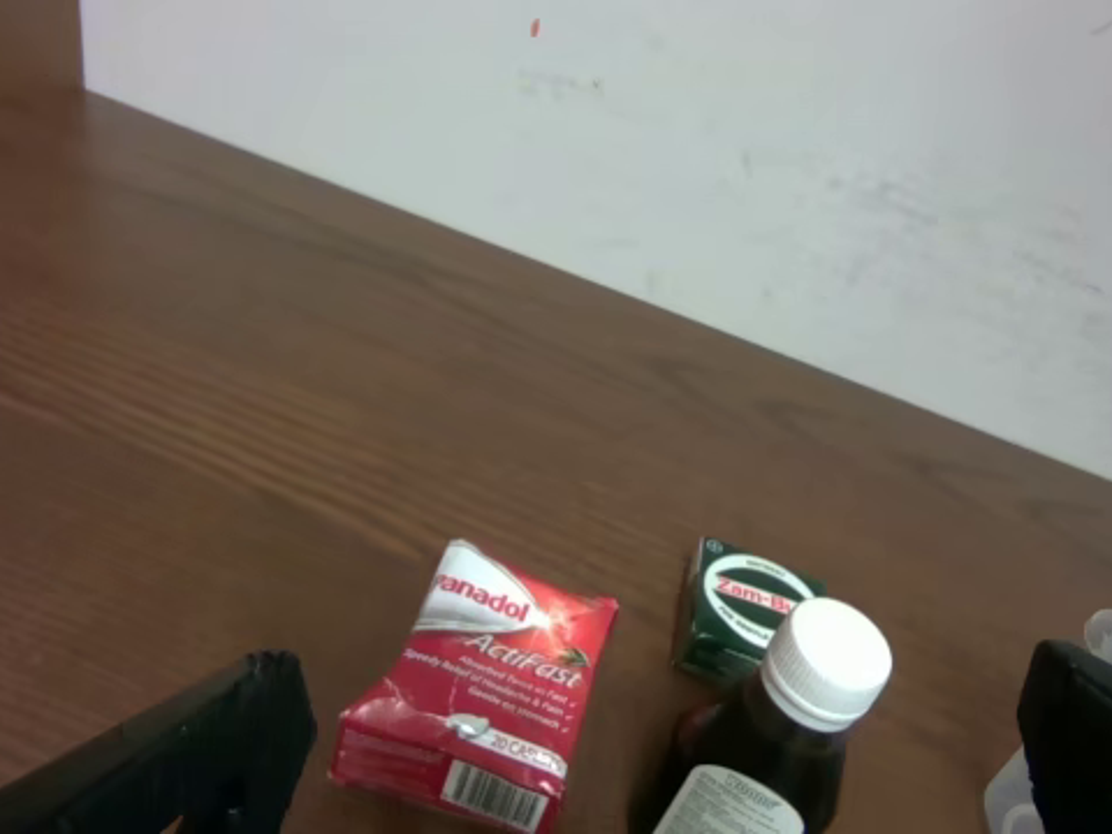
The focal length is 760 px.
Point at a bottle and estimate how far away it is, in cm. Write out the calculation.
Location: (758, 754)
Endpoints: (713, 704), (840, 775)
Size in the image = sqrt((840 - 713)^2 + (775 - 704)^2) = 145 px
True size: about 4.0 cm
Distance from the camera = focal length * true size / size in the image = 760 * 4.0 / 145 = 21.0 cm
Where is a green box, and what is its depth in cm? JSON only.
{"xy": [742, 591], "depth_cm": 33.3}
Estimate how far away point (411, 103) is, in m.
0.59
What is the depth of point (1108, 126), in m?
0.52
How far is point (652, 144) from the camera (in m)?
0.57
